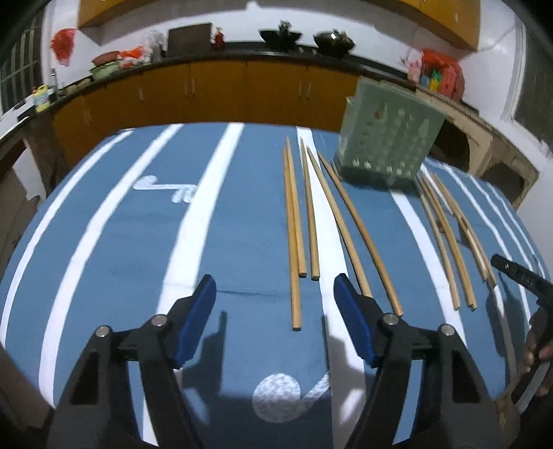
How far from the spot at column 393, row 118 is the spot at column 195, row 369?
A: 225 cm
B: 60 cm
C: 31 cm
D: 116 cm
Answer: C
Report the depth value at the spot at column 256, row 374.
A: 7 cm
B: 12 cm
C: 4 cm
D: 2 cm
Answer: B
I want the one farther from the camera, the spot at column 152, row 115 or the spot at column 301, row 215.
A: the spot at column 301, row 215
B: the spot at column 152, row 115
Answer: B
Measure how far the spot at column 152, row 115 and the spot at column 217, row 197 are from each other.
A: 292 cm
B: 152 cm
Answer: B
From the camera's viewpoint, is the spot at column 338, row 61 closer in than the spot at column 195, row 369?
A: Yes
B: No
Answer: B
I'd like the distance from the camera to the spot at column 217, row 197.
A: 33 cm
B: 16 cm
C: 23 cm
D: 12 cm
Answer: C
